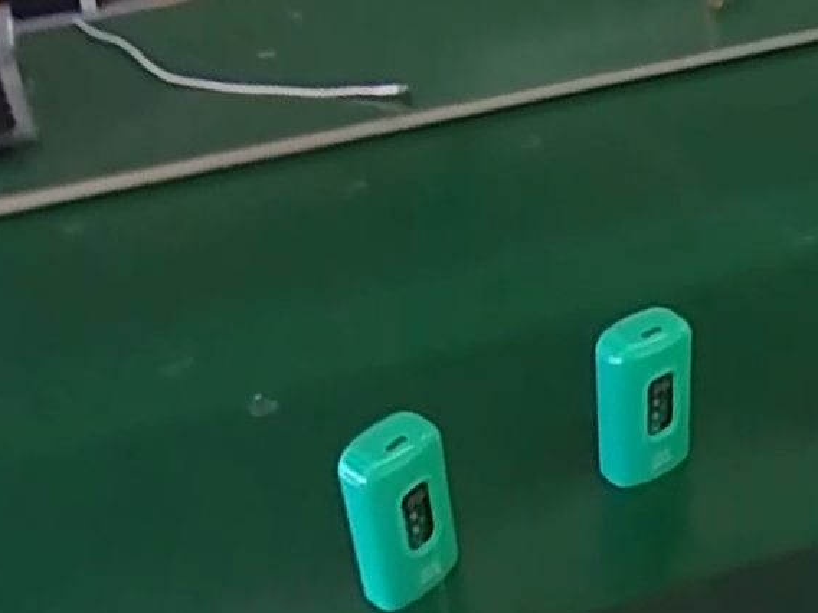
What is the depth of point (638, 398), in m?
0.397
